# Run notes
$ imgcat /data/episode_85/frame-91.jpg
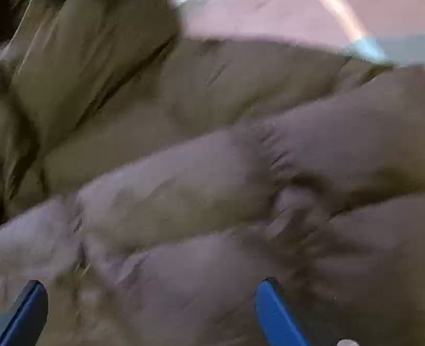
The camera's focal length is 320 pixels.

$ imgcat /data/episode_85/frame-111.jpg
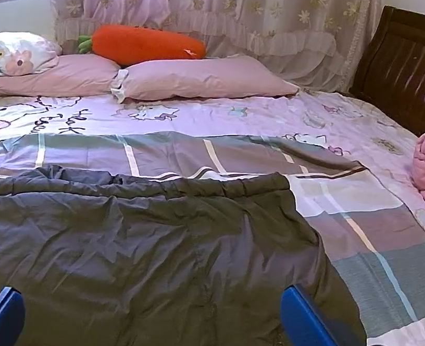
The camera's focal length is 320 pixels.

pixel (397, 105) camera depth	1.404 m
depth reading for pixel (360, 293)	0.440 m
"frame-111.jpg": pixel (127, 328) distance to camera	0.220 m
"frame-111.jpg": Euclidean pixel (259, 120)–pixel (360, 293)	0.699 m
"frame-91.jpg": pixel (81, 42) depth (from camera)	0.237 m
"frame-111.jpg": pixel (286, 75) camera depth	1.576 m
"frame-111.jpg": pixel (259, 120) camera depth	1.037 m
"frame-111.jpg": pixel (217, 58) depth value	1.508 m
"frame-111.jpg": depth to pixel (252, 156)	0.783 m
